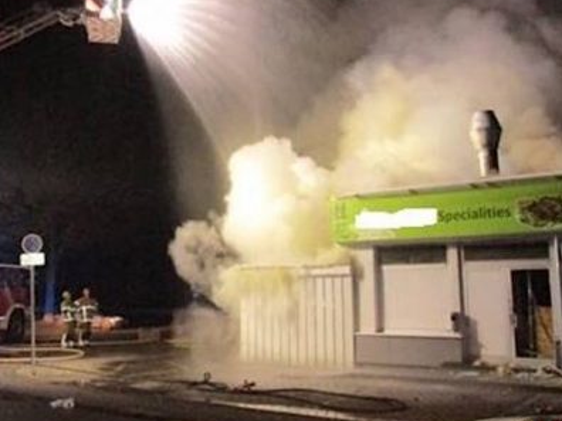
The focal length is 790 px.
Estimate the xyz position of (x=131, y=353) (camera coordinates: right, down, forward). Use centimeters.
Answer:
(-389, 372, 2047)

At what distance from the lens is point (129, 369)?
53.8 feet

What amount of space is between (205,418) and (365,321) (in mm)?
6763

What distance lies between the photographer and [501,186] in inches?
607

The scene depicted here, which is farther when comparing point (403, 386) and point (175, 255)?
point (175, 255)

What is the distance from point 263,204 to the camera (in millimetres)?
20333

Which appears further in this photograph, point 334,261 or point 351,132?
point 351,132

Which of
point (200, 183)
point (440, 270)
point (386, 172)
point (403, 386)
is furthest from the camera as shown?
point (200, 183)

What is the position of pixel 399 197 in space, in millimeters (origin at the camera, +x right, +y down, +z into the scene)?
(2452, -274, 16538)

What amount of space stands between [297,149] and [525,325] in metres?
10.2

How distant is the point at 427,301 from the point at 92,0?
923 centimetres

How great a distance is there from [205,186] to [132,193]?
5.51 meters

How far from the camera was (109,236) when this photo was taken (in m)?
44.4

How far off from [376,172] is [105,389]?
30.2 ft

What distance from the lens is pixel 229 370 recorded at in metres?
16.3

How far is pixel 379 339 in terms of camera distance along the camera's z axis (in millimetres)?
16574

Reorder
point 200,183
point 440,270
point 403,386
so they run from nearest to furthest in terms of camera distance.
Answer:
1. point 403,386
2. point 440,270
3. point 200,183

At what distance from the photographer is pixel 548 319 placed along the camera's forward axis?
15.7 meters

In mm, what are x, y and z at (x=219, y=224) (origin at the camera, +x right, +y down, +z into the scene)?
(-1748, 397, 22199)

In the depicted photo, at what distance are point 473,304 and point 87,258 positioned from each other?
123 feet

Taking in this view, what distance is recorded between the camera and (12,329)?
24.8m

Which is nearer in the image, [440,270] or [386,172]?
[440,270]

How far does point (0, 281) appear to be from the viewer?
2434cm
